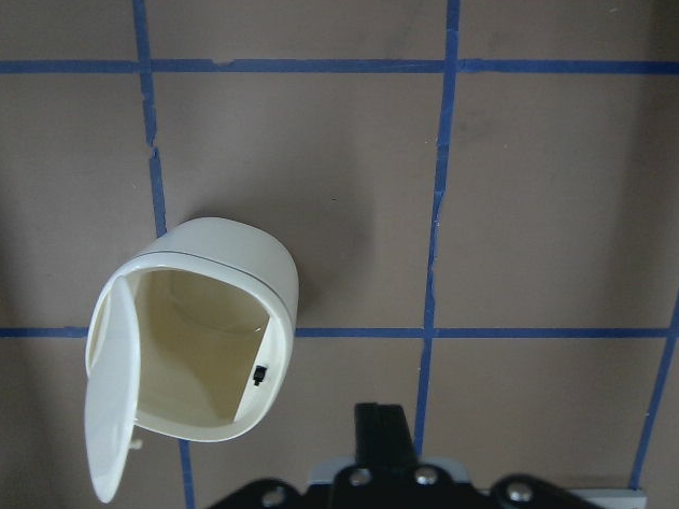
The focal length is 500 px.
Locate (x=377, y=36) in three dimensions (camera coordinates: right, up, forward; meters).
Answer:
(0.029, 0.171, 0.387)

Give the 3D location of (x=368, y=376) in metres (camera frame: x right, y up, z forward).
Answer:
(0.029, -0.120, 0.489)

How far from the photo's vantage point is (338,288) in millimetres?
458

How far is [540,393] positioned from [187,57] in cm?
44.8

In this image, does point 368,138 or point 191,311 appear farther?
point 191,311

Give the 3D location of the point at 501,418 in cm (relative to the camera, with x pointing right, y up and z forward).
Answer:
(16.6, -16.7, 50.7)

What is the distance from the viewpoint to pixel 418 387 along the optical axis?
0.494m

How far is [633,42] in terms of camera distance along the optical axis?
38.8cm

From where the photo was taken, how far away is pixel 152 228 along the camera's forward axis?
439mm

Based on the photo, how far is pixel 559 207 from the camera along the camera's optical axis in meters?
0.433

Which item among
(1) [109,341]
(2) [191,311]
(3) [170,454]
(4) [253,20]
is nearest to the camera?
(1) [109,341]

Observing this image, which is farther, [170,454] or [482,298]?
[170,454]

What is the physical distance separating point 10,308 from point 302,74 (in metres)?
0.345

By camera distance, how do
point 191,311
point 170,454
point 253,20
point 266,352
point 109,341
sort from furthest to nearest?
point 170,454
point 191,311
point 253,20
point 266,352
point 109,341

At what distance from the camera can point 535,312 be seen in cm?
46.7

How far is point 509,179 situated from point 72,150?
1.210ft

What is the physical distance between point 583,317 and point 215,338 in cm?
34.7

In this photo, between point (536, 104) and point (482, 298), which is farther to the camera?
point (482, 298)

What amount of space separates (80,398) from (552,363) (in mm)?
469

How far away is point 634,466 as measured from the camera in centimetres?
52.8

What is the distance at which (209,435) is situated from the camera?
35.0 cm

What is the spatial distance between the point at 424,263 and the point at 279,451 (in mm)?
251

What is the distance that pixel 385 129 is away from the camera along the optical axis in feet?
1.348
